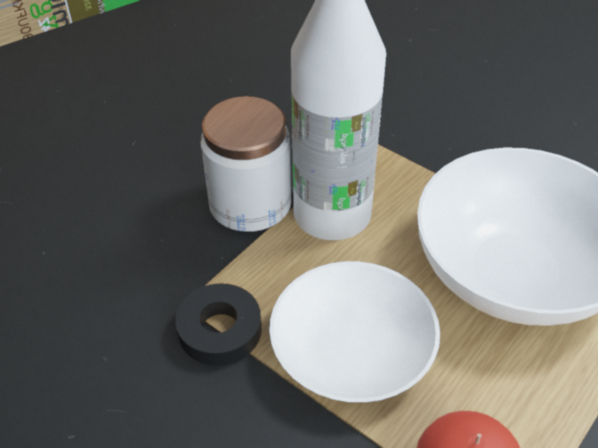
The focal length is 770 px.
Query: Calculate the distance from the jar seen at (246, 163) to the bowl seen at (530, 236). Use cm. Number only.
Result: 27.6
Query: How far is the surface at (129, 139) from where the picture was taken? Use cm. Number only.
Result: 83.3
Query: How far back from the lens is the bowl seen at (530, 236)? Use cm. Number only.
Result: 72.5
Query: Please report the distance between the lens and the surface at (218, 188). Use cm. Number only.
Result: 70.0
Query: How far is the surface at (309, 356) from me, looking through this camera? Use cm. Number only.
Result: 63.7
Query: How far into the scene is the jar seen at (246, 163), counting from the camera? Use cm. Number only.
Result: 67.0
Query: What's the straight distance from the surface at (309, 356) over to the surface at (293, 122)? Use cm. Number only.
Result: 19.9
